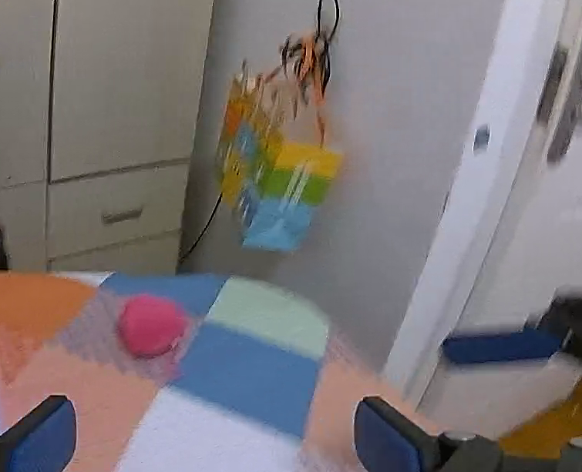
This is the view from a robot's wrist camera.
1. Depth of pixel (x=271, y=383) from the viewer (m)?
About 0.506m.
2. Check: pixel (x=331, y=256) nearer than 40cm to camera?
No
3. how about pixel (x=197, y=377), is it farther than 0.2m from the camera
Yes
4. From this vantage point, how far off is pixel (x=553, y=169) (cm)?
Pixel (x=553, y=169) sits about 86.5cm away.
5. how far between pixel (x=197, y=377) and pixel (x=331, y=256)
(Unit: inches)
It's about 21.2in.
